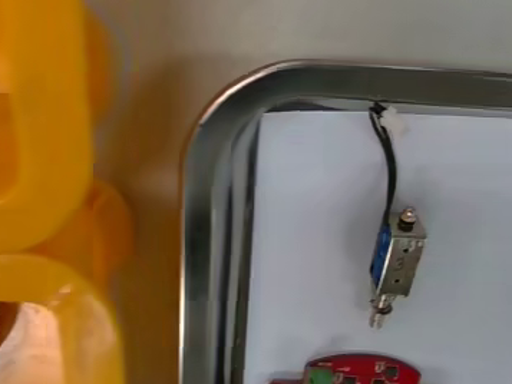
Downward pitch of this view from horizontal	63 degrees
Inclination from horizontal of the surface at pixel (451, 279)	0 degrees
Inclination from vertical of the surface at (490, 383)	89 degrees
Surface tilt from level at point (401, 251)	3 degrees
